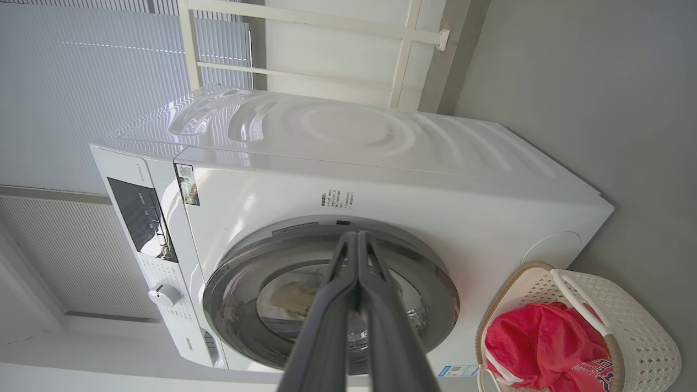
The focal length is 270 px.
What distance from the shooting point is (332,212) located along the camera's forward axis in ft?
1.42

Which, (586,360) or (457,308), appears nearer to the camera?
(586,360)

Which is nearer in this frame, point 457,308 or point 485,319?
point 457,308

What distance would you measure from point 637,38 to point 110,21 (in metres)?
1.87

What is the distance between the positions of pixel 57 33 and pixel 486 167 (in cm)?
193.5

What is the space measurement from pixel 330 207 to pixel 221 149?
0.20 m

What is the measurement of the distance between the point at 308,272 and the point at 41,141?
6.442 feet

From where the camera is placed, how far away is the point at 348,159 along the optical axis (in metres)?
0.47

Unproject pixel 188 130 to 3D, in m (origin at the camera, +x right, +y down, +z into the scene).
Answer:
(-0.283, -0.115, 0.481)

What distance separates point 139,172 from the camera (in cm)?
40.3

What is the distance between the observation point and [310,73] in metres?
1.38

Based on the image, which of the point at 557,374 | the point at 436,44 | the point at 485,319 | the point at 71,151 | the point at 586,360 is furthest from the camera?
the point at 71,151

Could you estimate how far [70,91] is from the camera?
1.36 meters

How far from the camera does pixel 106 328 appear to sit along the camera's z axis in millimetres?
2037

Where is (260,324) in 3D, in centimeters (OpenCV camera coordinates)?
(-18.9, 27.4, 55.4)

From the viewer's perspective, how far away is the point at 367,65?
1.36 meters

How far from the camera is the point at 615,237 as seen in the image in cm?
46.3

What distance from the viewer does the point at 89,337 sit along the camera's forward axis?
1950 mm

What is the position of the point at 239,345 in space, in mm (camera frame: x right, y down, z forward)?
(-230, 314, 539)

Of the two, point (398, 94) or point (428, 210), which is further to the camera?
point (398, 94)

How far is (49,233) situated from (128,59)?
1.34 metres

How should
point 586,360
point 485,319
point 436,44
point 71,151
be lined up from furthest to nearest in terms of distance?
point 71,151 → point 436,44 → point 485,319 → point 586,360

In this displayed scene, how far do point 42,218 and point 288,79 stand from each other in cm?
186.6
